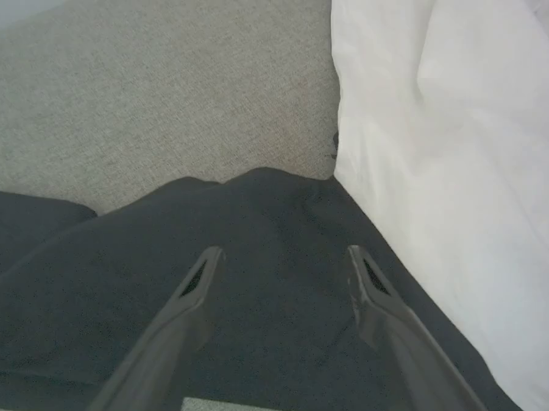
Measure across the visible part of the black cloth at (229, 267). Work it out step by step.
Real size ~ 13.0 cm
Opposite edges: (224, 401), (234, 178)
Size in the image = sqrt((234 - 224)**2 + (401 - 178)**2) = 223 px
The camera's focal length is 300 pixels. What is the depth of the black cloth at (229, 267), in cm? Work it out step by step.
Depth = focal length * real size / size in the image = 300 * 13.0 / 223 = 17.5 cm
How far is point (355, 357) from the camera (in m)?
0.18
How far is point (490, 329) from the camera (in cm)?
16.6
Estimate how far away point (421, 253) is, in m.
0.18
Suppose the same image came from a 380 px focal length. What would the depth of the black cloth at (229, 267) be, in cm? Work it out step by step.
Depth = focal length * real size / size in the image = 380 * 13.0 / 223 = 22.2 cm
